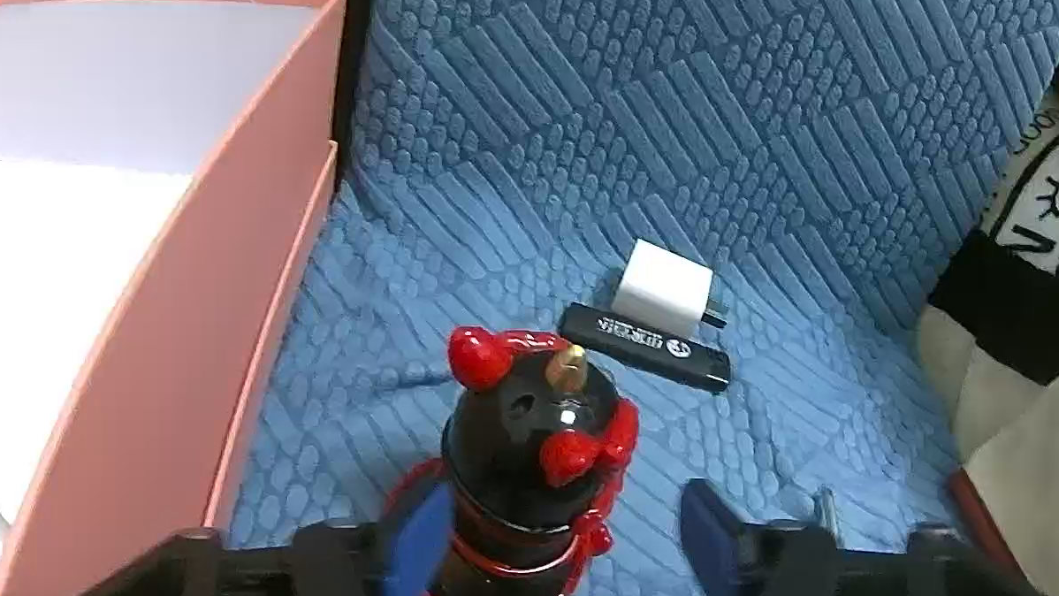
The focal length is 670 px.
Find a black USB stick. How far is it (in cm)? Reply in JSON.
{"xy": [645, 346], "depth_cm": 31.4}
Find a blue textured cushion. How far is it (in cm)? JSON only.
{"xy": [657, 49], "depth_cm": 30.0}
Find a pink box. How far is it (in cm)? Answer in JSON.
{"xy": [250, 279], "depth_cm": 20.2}
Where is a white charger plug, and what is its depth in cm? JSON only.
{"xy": [666, 293], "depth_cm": 32.1}
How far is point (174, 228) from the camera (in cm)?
13.0
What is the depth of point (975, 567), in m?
0.081
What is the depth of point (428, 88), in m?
0.304
